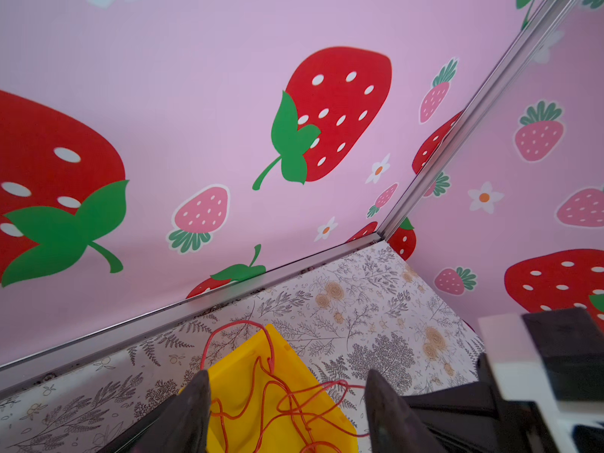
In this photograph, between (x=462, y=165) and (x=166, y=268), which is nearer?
(x=166, y=268)

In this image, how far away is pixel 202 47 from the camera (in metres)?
0.19

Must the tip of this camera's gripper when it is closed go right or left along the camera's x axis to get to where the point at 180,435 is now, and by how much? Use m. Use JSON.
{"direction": "left", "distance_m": 0.027}

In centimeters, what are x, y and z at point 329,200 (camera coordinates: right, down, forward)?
(4.8, -4.3, 46.3)

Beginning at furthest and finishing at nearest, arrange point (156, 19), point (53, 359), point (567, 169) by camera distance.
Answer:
point (567, 169), point (53, 359), point (156, 19)

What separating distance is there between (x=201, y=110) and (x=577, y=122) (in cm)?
60.8

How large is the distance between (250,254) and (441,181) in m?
0.49

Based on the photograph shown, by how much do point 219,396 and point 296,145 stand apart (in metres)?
0.30

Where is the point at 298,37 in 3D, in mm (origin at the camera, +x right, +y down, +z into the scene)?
(-4, -159, 235)

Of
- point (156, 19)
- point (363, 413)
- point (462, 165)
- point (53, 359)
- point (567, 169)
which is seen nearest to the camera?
point (156, 19)

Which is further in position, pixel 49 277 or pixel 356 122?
pixel 356 122

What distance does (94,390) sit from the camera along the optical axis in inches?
10.11

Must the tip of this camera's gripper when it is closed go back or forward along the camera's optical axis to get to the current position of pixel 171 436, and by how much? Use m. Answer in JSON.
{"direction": "back", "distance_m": 0.031}

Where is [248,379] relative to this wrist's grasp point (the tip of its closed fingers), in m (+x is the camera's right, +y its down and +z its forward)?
(-0.064, 0.131, 0.227)

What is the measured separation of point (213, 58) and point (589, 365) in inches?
10.94

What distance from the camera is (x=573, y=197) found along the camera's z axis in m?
0.48

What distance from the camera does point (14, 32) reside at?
13.4cm

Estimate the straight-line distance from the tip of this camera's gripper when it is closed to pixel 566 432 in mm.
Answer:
154

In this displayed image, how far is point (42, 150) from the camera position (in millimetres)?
171

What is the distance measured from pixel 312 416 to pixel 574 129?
604mm

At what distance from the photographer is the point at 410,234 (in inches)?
27.82

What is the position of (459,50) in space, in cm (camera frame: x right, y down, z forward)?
(23.5, -24.5, 40.3)

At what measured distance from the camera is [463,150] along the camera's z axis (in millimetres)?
588

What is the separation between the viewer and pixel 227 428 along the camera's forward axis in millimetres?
276

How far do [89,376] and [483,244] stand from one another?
2.390ft

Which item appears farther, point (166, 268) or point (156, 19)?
point (166, 268)

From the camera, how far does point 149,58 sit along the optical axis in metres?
0.18
